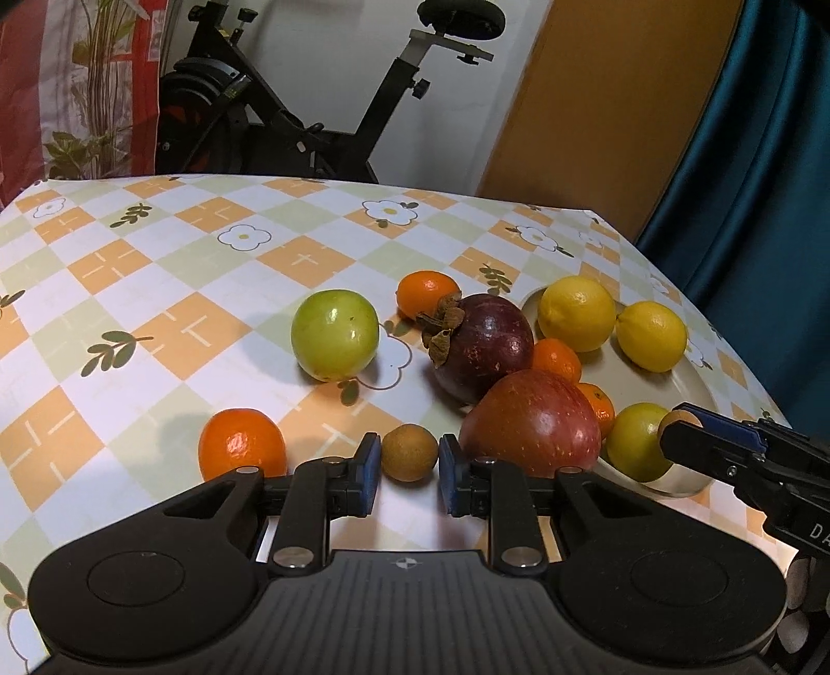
**Question:** Suppose the small orange at 554,357 and the green apple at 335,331 swapped spots. In the image, which side of the green apple would the small orange at 554,357 then be on: left or right?
**Answer:** left

**Question:** A sideways reach starts at the green apple and ends at the small orange at 554,357. Which image direction is that, left or right?
**Answer:** right

